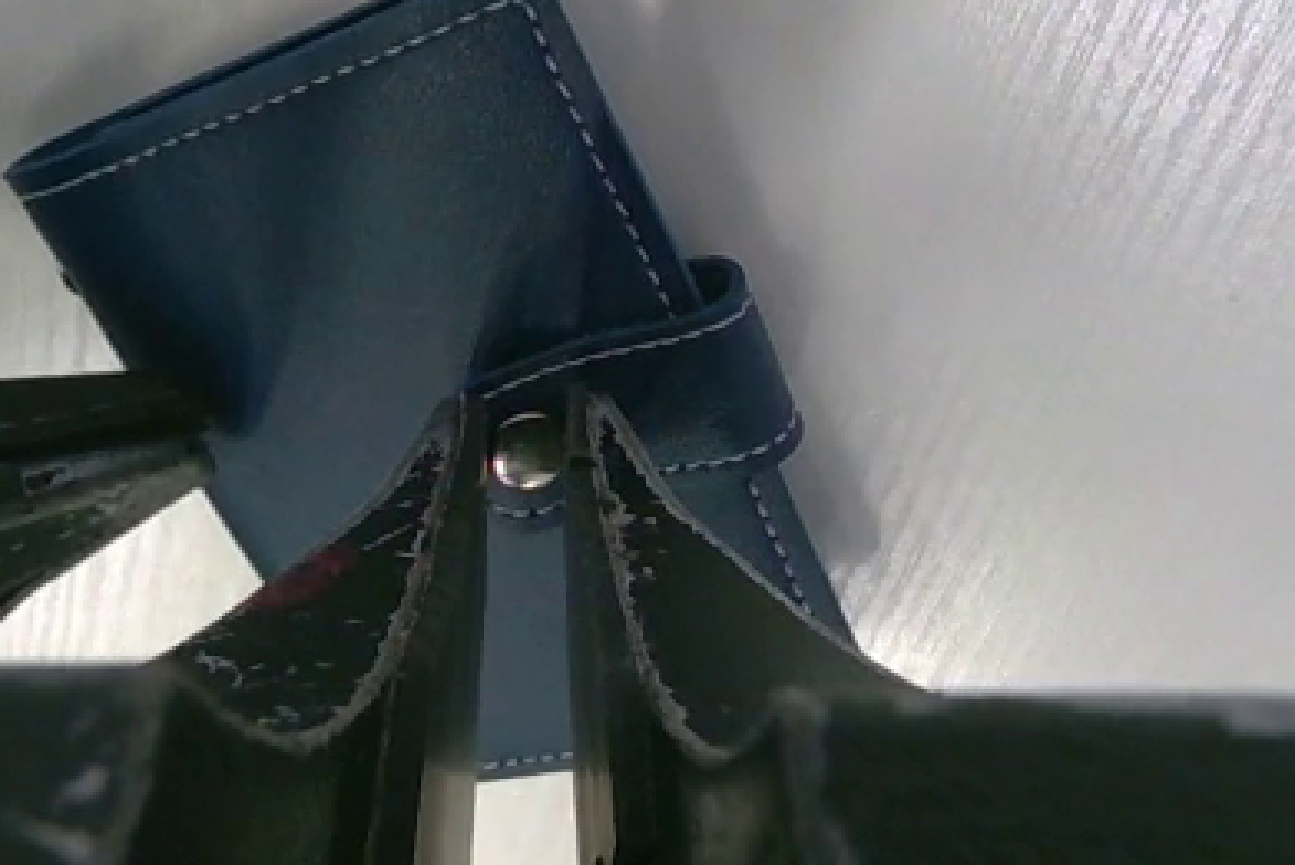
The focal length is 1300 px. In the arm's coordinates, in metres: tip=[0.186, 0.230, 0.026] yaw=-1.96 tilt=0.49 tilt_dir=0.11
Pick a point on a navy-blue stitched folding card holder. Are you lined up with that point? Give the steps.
Navy-blue stitched folding card holder: pixel (389, 217)
Where the gripper would land: (535, 411)
Offset right in the picture ≈ -0.018 m
Offset up in the picture ≈ 0.022 m
Picture right, in the arm's axes = (cos(yaw), sin(yaw)) = (cos(-1.96), sin(-1.96)) = (-0.379, -0.925)
Picture up, in the arm's axes = (-sin(yaw), cos(yaw)) = (0.925, -0.379)
Move = offset right × picture right + offset up × picture up = -0.018 × (-0.379, -0.925) + 0.022 × (0.925, -0.379) = (0.027, 0.008) m
Target = tip + move = (0.186, 0.230) + (0.027, 0.008) = (0.213, 0.238) m
Length of the move = √(0.027² + 0.008²) = 0.028 m
Lined up (within 0.02 m)? 0.028 ≥ 0.02, so no
